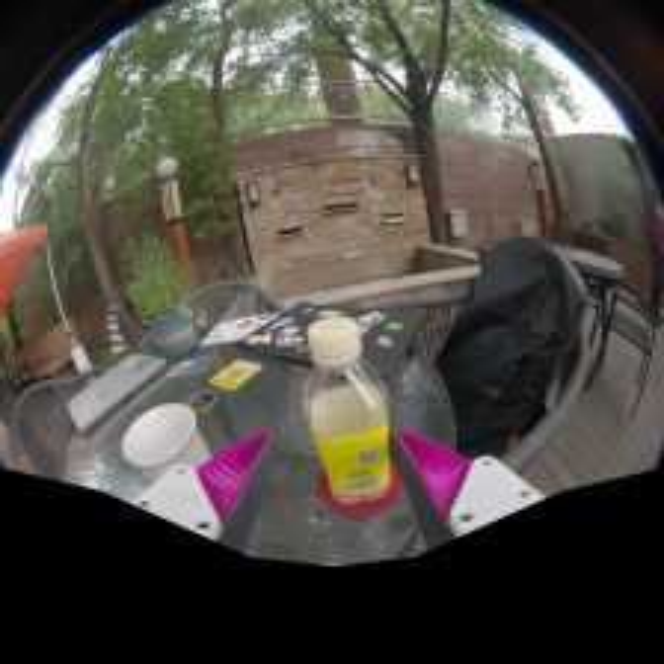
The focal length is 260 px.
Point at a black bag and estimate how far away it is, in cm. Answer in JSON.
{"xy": [517, 327], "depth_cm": 33.4}
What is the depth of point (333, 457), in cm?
13.8
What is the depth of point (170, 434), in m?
0.230
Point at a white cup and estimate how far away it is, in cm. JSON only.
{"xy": [167, 437], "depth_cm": 22.8}
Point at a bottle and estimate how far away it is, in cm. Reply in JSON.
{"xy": [345, 398], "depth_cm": 12.5}
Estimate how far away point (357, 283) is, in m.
3.539
